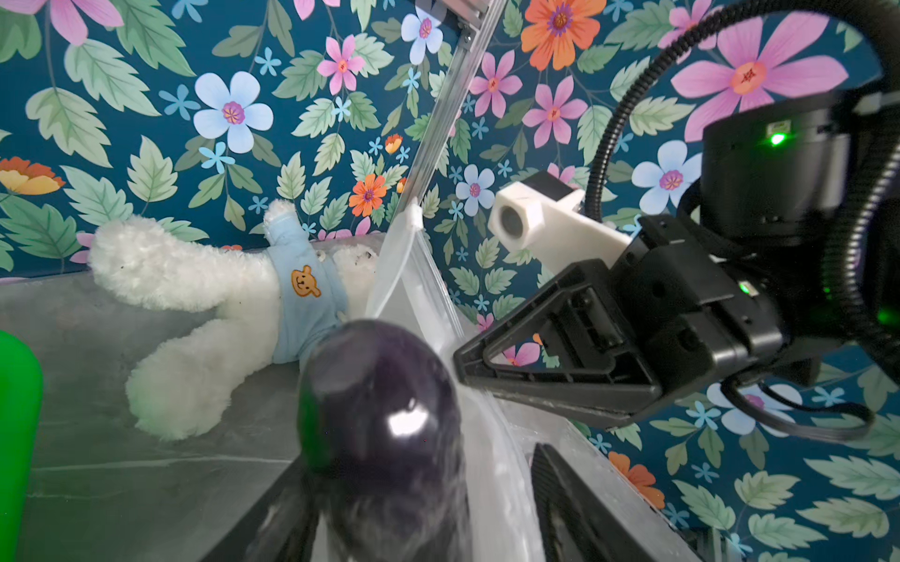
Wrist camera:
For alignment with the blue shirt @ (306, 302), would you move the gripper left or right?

left

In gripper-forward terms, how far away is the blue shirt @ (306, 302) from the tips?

0.234 meters

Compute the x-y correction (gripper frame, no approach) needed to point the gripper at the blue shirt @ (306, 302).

left: 0.139 meters / down: 0.084 meters

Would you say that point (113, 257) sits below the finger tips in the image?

no

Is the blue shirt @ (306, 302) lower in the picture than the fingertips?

no

